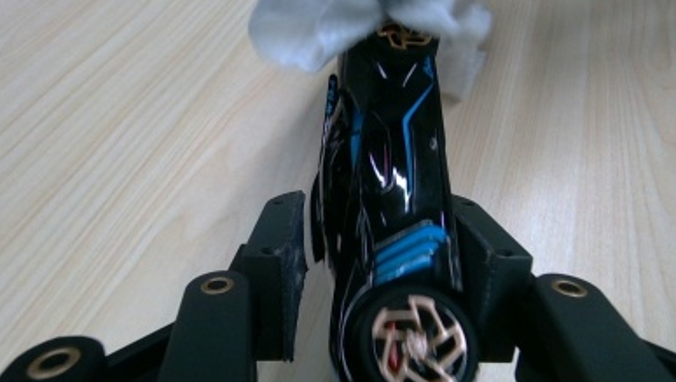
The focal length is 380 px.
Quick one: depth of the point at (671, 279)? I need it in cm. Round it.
14

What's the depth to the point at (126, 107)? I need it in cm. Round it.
19

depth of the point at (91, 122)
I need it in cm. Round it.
19

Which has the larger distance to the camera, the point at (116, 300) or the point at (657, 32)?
point at (657, 32)

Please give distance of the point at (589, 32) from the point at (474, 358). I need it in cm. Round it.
22

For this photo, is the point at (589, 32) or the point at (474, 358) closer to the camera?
point at (474, 358)

